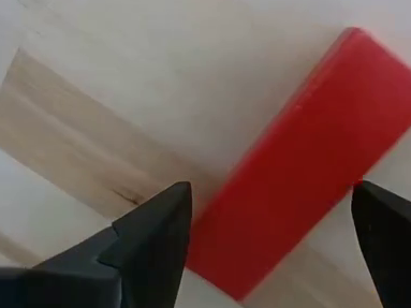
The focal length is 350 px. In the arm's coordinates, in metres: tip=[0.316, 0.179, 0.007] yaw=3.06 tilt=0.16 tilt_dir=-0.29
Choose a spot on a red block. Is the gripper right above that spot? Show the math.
Red block: at (245, 233)
Where the gripper would land: (272, 197)
Gap right in the image ≈ -0.008 m
Gap up in the image ≈ -0.015 m
Image right, in the arm's axes = (cos(yaw), sin(yaw)) = (cos(3.06), sin(3.06)) = (-0.997, 0.082)
Image up, in the arm's axes = (-sin(yaw), cos(yaw)) = (-0.082, -0.997)
Move = gap right × image right + gap up × image up = -0.008 × (-0.997, 0.082) + (-0.015) × (-0.082, -0.997) = (0.009, 0.014) m
Target = tip + move = (0.316, 0.179) + (0.009, 0.014) = (0.325, 0.193) m
Length of the move = √(0.009² + 0.014²) = 0.017 m
Lined up (within 0.02 m)? 0.017 < 0.02, so yes
